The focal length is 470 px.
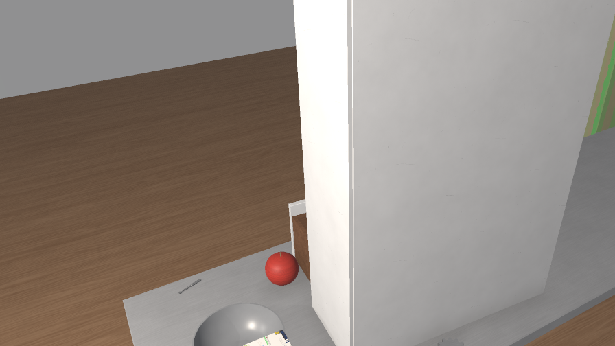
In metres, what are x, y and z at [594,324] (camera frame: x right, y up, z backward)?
(1.065, -0.562, -1.762)

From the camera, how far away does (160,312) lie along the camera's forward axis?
1004 millimetres

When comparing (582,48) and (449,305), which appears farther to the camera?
(449,305)

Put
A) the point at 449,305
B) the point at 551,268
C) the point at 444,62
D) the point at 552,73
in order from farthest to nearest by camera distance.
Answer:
the point at 551,268, the point at 449,305, the point at 552,73, the point at 444,62

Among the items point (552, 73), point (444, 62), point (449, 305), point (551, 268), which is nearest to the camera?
point (444, 62)

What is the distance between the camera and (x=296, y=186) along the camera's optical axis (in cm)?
274.7

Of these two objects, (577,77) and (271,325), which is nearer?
(577,77)

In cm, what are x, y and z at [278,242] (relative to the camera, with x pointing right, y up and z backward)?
(-14.1, -33.7, -229.1)

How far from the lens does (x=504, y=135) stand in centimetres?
74.3

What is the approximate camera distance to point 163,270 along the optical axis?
2.151 m

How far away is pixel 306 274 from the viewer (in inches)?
41.56

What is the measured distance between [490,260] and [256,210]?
5.851 ft

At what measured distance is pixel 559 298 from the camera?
0.980 m

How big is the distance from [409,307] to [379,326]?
0.205 ft

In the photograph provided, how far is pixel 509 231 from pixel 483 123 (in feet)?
0.822

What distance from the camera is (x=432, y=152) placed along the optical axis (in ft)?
2.287

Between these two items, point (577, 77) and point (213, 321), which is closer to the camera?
point (577, 77)

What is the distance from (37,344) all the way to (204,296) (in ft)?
3.876

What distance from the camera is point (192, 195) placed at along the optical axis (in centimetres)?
271.1

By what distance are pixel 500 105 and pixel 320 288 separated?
464mm

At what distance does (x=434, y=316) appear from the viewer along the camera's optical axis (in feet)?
2.890

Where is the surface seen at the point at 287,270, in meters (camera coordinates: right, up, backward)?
(-0.042, -0.209, -1.020)

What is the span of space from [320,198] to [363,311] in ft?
0.665
